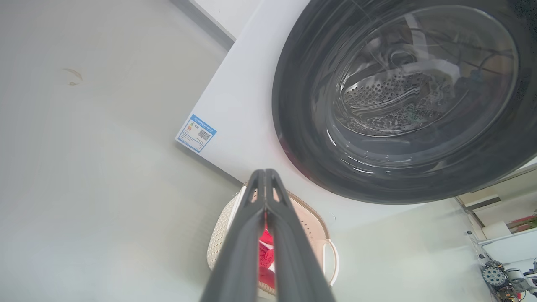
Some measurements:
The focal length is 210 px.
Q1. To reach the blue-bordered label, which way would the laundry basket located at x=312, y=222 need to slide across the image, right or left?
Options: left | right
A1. left

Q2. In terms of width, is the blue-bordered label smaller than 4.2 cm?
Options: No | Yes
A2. No

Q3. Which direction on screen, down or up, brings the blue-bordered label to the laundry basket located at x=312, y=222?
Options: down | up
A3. down

